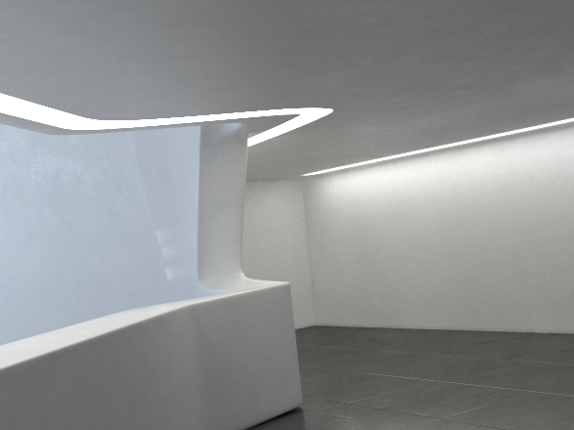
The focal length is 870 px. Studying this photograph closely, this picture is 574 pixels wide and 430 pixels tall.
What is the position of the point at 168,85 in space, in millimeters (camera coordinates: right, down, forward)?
(-1064, -1163, 7803)

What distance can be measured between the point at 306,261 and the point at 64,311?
745 cm

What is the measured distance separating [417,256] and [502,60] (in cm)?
1081

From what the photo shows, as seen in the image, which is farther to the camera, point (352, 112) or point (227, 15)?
point (352, 112)

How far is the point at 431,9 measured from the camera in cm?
651

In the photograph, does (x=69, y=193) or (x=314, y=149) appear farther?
(x=69, y=193)

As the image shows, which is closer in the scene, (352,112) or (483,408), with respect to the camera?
(483,408)

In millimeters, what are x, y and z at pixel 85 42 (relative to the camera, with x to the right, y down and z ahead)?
(-1371, -1174, 5906)

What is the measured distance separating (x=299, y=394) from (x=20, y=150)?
872 cm

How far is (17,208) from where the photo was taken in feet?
57.4

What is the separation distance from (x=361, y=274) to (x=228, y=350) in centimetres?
1062

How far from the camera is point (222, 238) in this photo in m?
13.4

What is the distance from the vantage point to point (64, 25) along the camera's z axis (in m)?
5.45

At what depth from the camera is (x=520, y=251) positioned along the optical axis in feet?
55.8

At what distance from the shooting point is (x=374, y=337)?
61.4 feet

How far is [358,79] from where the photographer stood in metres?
9.09

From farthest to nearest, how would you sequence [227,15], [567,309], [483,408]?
[567,309] → [483,408] → [227,15]

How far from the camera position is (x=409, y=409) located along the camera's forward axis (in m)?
10.9

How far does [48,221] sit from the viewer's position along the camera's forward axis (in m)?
17.1

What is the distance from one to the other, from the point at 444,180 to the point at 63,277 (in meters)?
8.15

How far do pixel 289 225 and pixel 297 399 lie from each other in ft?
35.5

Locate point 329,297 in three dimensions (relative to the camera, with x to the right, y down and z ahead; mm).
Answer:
(1067, 2102, 22015)

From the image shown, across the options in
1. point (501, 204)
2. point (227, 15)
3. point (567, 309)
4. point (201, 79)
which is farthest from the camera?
point (501, 204)
